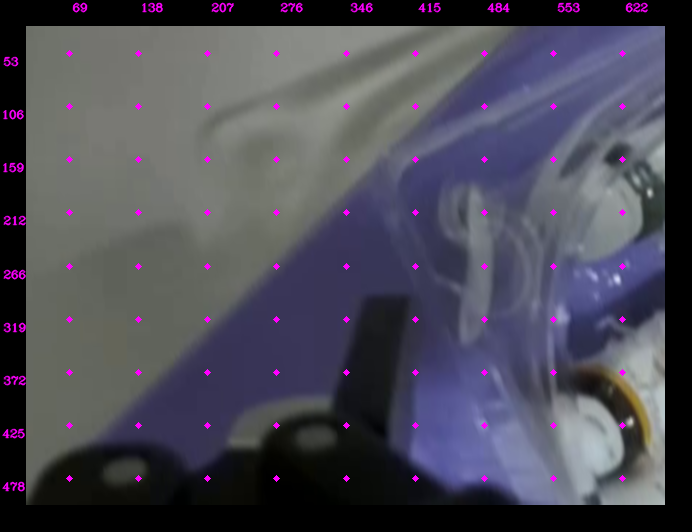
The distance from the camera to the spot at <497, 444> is 9 inches.
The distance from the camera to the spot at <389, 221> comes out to 9 inches.
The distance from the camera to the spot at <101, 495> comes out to 4 inches.
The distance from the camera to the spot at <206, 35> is 9 inches.
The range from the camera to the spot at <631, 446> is 9 inches.
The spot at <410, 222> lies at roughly 9 inches from the camera.
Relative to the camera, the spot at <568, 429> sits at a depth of 9 inches.
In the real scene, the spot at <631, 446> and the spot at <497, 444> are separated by 1 inch, point to point.
